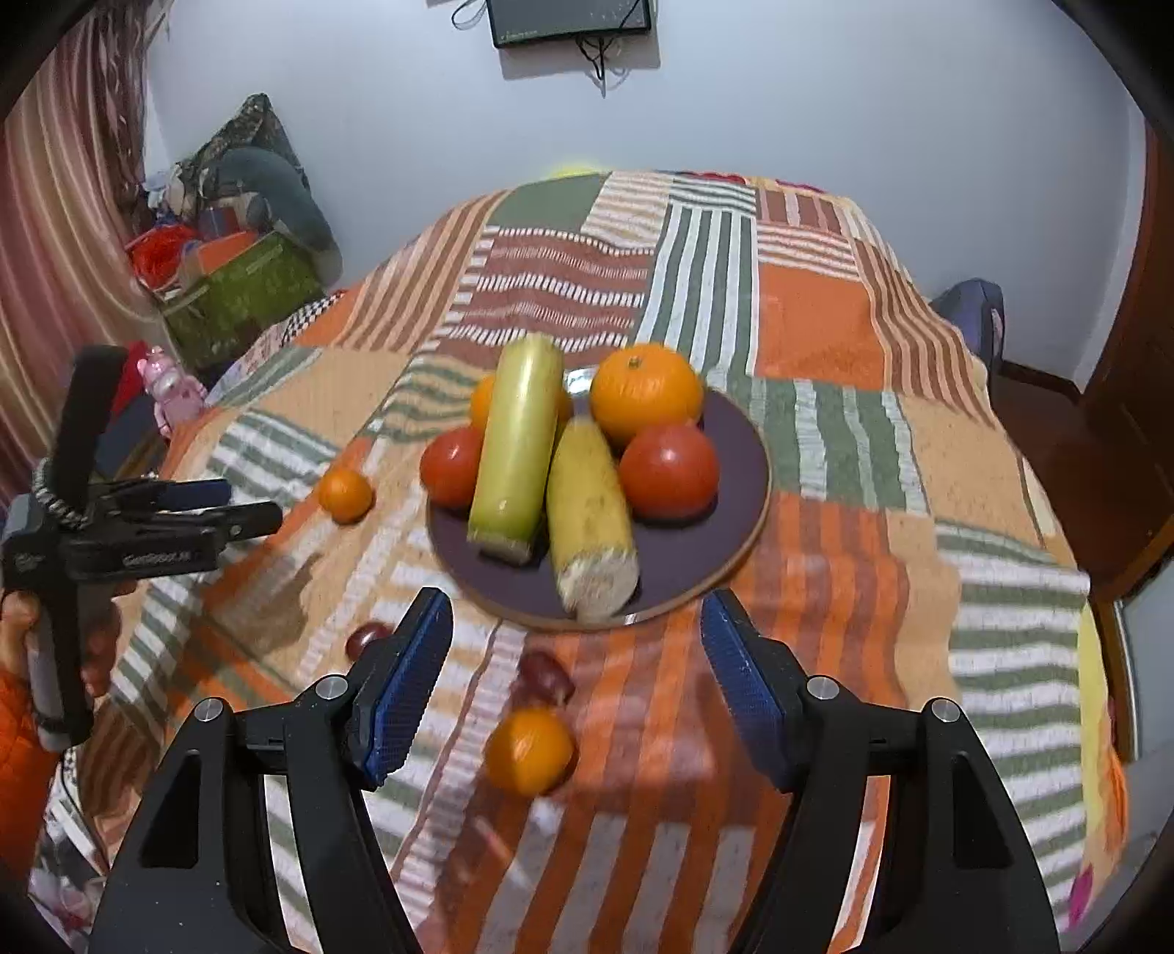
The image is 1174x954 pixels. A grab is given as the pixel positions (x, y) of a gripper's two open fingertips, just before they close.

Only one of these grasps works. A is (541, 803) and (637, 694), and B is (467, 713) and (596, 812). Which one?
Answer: B

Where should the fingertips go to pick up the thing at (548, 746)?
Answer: [[484, 805], [580, 702]]

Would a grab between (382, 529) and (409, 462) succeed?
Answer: No

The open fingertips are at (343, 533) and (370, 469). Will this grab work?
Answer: Yes

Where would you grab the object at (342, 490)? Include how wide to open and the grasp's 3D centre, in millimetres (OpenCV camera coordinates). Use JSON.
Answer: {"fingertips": [[316, 525], [382, 475]], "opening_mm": 58, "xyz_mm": [-150, 9, 278]}

